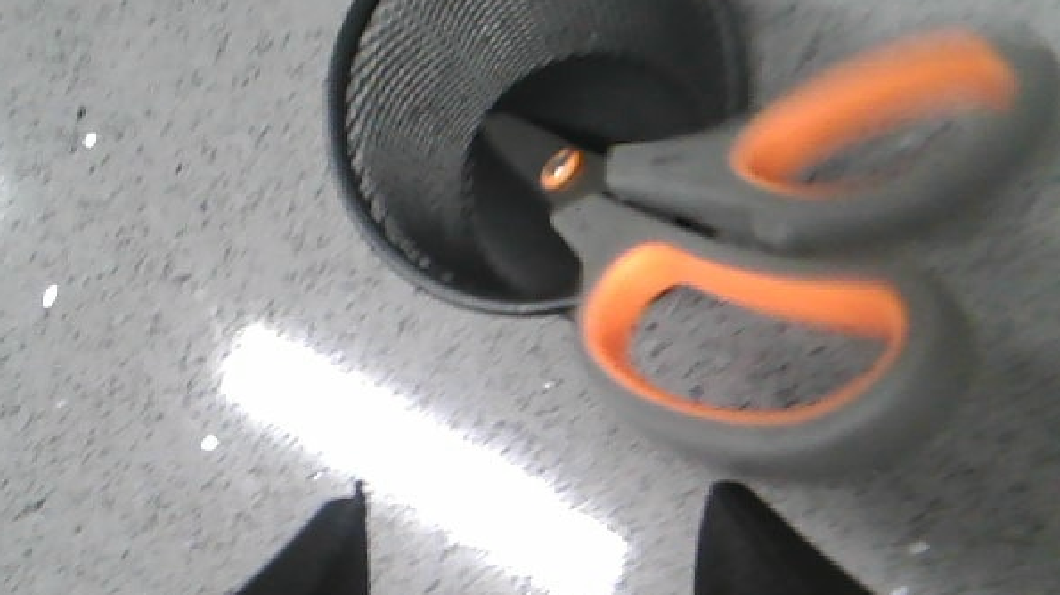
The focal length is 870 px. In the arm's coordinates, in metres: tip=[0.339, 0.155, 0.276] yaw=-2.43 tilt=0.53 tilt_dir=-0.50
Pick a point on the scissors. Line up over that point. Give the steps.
Scissors: pixel (765, 294)
Spot straight below the gripper: (643, 482)
Error right in the picture ~ 0.035 m
Error up in the picture ~ 0.042 m
Picture right, in the arm's axes = (cos(yaw), sin(yaw)) = (cos(-2.43), sin(-2.43)) = (-0.757, -0.653)
Picture up, in the arm's axes = (-sin(yaw), cos(yaw)) = (0.653, -0.757)
Move = error right * picture right + error up * picture up = 0.035 * (-0.757, -0.653) + 0.042 * (0.653, -0.757) = (0.001, -0.055) m
Goal = tip + move = (0.339, 0.155) + (0.001, -0.055) = (0.340, 0.100) m
Distance to move = sqrt(0.001**2 + (-0.055)**2) = 0.055 m
Lined up to begin with (within 0.02 m)? 0.055 >= 0.02, so no
